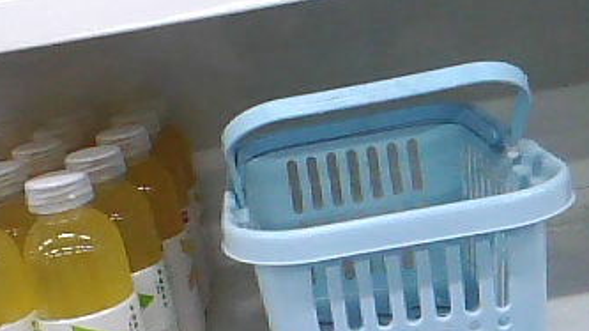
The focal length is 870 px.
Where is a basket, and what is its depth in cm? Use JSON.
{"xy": [405, 284], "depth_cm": 48.6}
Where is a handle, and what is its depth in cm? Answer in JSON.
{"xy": [425, 84], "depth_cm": 46.5}
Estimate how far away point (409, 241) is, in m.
0.456
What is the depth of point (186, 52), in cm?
82.2
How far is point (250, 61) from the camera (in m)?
0.825
